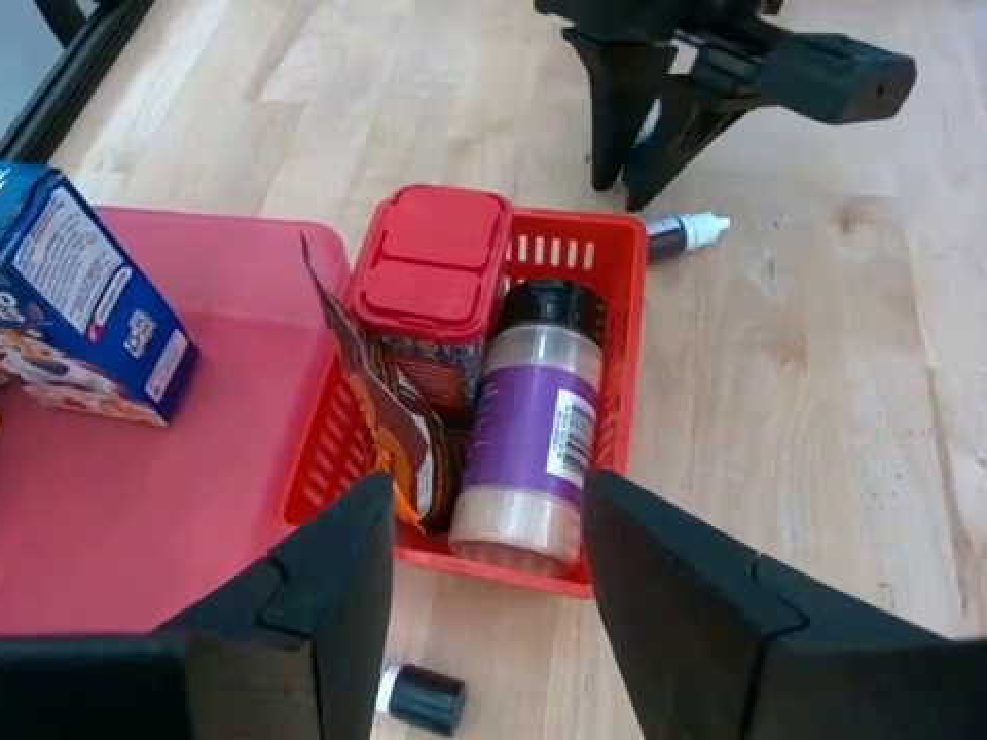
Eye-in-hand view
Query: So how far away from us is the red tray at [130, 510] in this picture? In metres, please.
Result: Its depth is about 0.297 metres.
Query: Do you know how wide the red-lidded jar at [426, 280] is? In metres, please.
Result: It measures about 0.051 metres.
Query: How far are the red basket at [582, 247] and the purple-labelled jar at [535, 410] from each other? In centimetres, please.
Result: approx 8.0 centimetres
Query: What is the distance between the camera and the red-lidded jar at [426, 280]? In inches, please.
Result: Roughly 9.1 inches from the viewpoint.
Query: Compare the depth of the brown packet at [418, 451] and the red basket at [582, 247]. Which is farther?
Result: I think the red basket.
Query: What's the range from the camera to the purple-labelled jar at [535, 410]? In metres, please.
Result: Looks like 0.242 metres.
